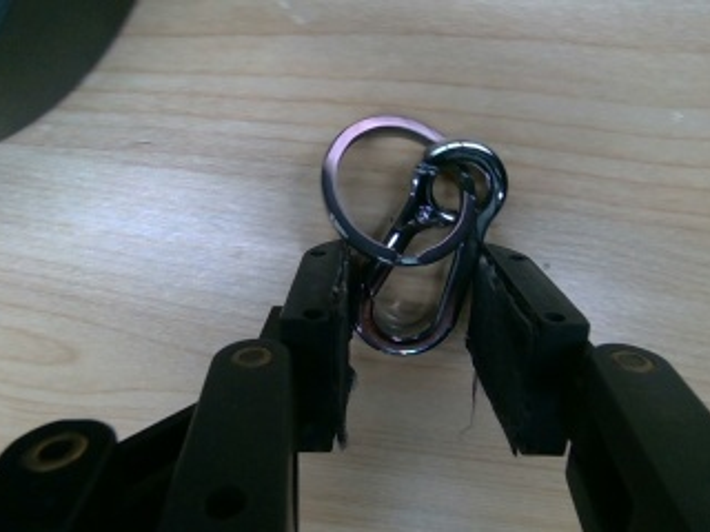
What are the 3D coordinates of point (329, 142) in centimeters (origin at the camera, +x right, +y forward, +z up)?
(-0.5, 9.8, 2.5)

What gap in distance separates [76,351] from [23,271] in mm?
22

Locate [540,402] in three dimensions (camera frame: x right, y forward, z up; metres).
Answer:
(0.028, 0.073, -0.021)

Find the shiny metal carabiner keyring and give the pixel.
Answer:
[413,233]

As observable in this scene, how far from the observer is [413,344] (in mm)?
94

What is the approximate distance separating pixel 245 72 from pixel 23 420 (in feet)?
0.345

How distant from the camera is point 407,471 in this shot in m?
0.125

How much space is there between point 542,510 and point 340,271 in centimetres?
9.4

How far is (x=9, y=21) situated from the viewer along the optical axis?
6.6 cm

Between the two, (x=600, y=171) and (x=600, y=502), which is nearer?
(x=600, y=502)

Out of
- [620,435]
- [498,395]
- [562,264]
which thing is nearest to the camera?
[620,435]

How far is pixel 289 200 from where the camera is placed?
10.2cm

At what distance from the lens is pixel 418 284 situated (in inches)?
3.67

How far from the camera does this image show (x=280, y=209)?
0.103 metres

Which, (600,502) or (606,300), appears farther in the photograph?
(606,300)

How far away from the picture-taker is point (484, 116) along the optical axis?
94 mm

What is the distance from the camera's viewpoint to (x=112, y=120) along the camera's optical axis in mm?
98
